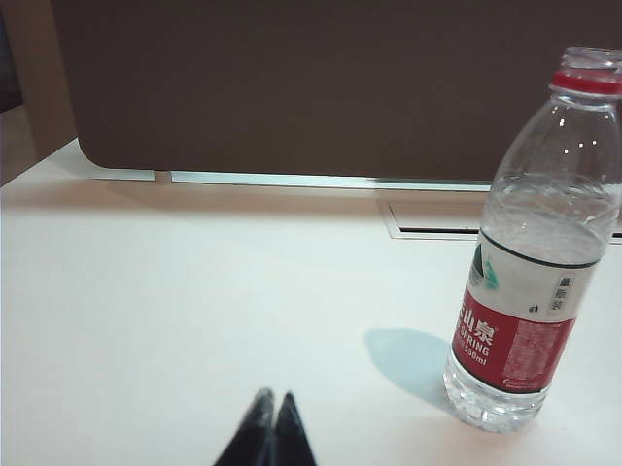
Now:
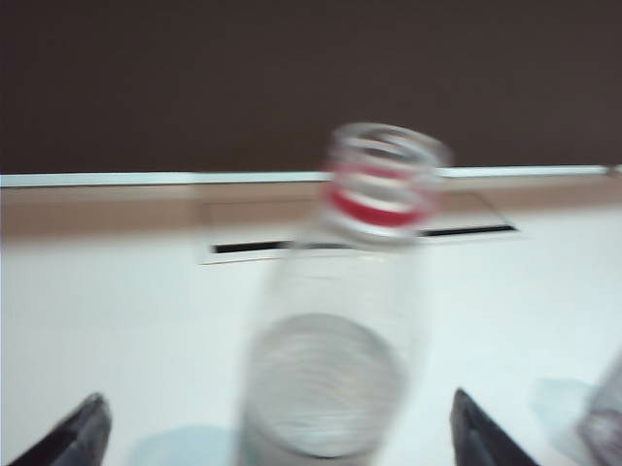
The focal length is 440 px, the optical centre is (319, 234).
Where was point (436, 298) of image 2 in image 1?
[611, 279]
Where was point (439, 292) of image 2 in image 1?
[614, 276]
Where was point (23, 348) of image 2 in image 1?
[278, 271]
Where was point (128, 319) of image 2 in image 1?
[345, 264]
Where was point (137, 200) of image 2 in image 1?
[337, 197]
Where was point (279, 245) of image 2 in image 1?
[455, 231]
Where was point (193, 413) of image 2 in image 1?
[402, 321]
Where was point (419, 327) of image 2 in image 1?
[594, 297]
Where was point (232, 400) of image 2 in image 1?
[430, 319]
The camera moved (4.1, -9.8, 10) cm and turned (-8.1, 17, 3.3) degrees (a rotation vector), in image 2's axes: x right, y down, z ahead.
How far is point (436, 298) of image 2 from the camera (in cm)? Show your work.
Same point in image 1: (611, 279)
Lens distortion: small
Corrected for the turn = (611, 279) rotated by (8.1, -17, -3.3) degrees = (450, 203)
Parallax in y = 203 − 298 = -95 px
Pixels from centre = 203 − 234 = -31 px
Depth = (focal length × move down − pixels from centre × move ahead) ÷ parallax = (440 × (-9.8) − (-31) × 10) ÷ (-95) = (-4312 − (-310)) ÷ (-95) = -4002 ÷ (-95) = 42.1 cm
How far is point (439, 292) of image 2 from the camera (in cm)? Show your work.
Same point in image 1: (614, 276)
Lens distortion: small
Corrected for the turn = (614, 276) rotated by (8.1, -17, -3.3) degrees = (452, 201)
Parallax in y = 201 − 292 = -91 px
Pixels from centre = 201 − 234 = -33 px
Depth = (focal length × move down − pixels from centre × move ahead) ÷ parallax = (440 × (-9.8) − (-33) × 10) ÷ (-91) = (-4312 − (-330)) ÷ (-91) = -3982 ÷ (-91) = 43.8 cm
